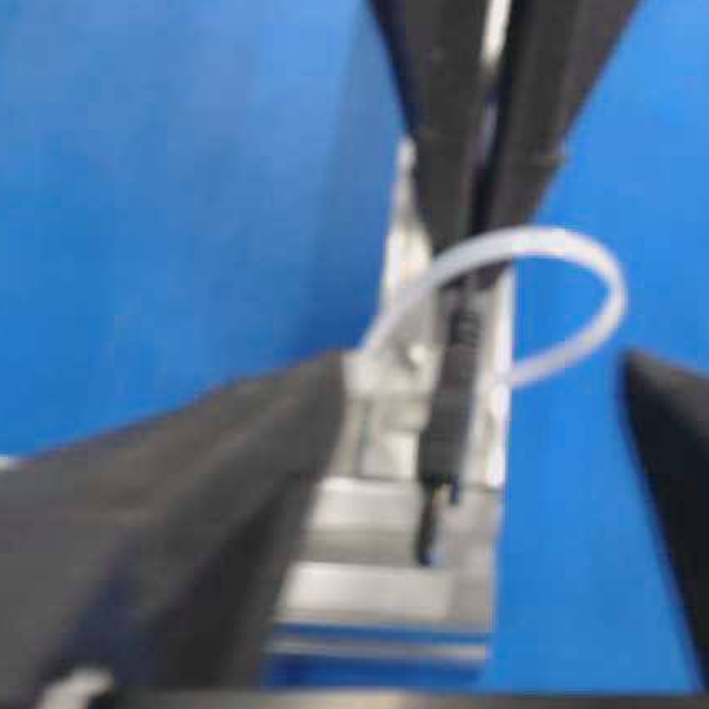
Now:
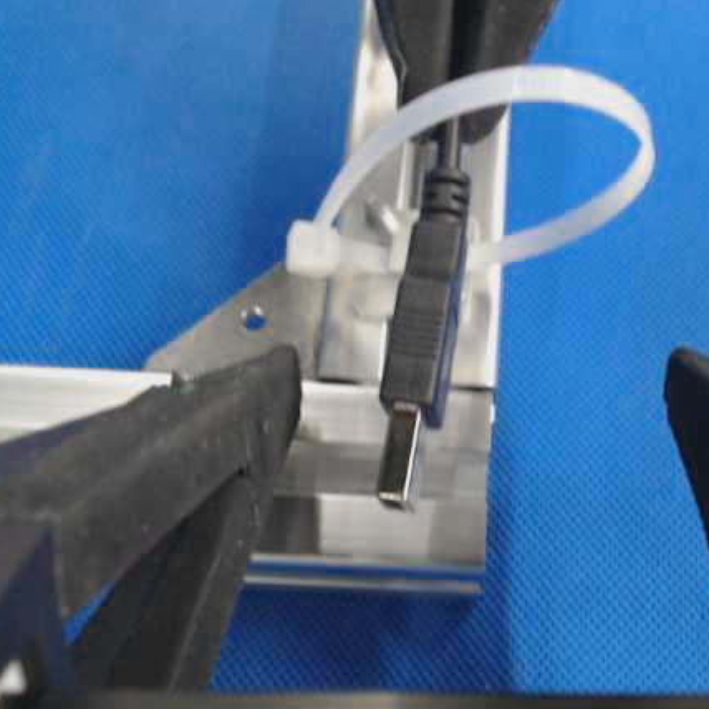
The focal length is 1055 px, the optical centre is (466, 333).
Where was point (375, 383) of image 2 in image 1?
[405, 479]
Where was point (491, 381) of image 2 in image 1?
[498, 484]
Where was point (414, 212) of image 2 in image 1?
[439, 345]
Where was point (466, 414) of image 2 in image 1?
[477, 507]
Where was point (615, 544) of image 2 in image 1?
[600, 627]
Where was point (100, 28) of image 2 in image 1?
[180, 205]
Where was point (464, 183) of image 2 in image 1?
[477, 324]
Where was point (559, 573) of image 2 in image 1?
[552, 651]
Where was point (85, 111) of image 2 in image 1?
[166, 270]
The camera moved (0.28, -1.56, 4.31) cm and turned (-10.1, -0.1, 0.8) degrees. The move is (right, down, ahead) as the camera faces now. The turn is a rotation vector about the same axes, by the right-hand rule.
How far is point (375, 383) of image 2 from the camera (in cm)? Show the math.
Match in image 1: (405, 479)
Lens distortion: small
Without the rotation = (405, 479) rotated by (10.1, 0.1, -0.8) degrees = (408, 293)
Parallax in y = 293 − 383 = -90 px
Pixels from centre = 293 − 333 = -40 px
Depth = (focal length × move down − pixels from centre × move ahead) ÷ parallax = (1055 × (-1.56) − (-40) × 4.31) ÷ (-90) = (-1645.8 − (-172.4)) ÷ (-90) = -1473.4 ÷ (-90) = 16.4 cm
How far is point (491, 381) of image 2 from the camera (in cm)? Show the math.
Match in image 1: (498, 484)
Lens distortion: small
Without the rotation = (498, 484) rotated by (10.1, 0.1, -0.8) degrees = (500, 297)
Parallax in y = 297 − 381 = -84 px
Pixels from centre = 297 − 333 = -36 px
Depth = (focal length × move down − pixels from centre × move ahead) ÷ parallax = (1055 × (-1.56) − (-36) × 4.31) ÷ (-84) = (-1645.8 − (-155.16)) ÷ (-84) = -1490.64 ÷ (-84) = 17.7 cm
